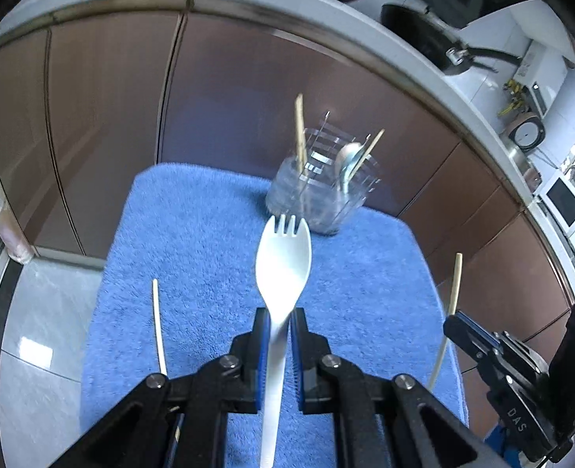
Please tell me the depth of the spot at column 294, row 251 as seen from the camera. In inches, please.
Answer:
4.8 inches
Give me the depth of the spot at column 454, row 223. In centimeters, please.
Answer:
62.7 centimeters
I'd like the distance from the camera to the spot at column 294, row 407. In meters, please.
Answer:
0.210 meters
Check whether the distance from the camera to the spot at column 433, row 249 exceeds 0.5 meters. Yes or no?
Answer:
yes
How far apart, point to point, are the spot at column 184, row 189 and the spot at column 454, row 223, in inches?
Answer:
29.2 inches
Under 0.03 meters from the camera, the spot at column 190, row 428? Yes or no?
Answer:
no
